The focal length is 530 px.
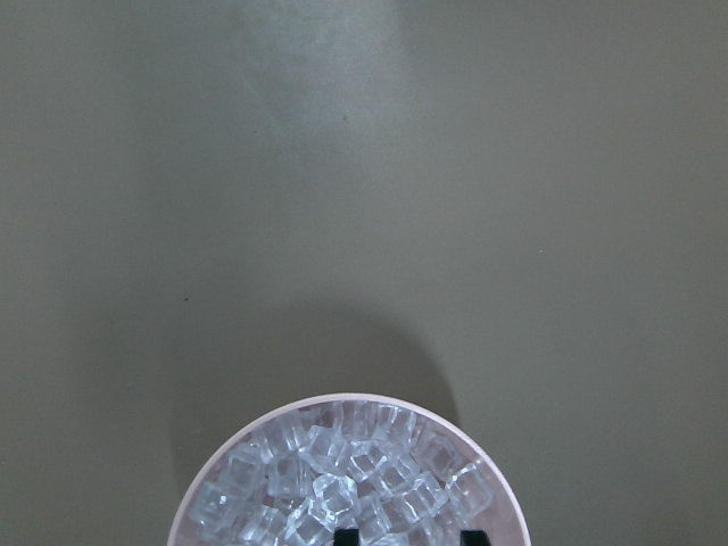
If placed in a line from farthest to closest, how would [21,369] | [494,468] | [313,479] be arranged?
[21,369], [313,479], [494,468]

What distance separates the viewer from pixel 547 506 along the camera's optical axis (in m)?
0.380

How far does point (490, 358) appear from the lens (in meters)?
0.381

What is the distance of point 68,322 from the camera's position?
374 millimetres

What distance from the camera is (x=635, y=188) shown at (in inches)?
15.21

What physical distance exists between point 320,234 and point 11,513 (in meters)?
0.295

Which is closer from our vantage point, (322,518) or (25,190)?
(322,518)

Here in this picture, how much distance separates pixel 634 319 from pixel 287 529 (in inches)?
11.03

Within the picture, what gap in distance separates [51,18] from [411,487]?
1.339ft

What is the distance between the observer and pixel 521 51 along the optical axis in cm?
38.6

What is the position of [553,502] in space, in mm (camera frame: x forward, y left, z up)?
(380, -136, -167)

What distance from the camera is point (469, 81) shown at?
38.5cm

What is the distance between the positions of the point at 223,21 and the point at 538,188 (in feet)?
0.851

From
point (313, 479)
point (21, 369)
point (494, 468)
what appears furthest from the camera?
point (21, 369)

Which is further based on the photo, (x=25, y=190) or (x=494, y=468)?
(x=25, y=190)

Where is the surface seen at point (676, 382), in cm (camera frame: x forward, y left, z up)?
(38.4, -22.8, -8.2)

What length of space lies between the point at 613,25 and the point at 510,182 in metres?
0.141

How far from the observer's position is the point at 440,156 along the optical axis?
38.3cm

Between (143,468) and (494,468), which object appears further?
(143,468)

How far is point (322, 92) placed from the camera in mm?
382

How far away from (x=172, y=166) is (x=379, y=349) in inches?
7.83

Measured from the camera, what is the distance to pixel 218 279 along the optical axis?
1.238ft

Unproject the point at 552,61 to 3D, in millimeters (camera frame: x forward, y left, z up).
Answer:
(387, -137, 154)
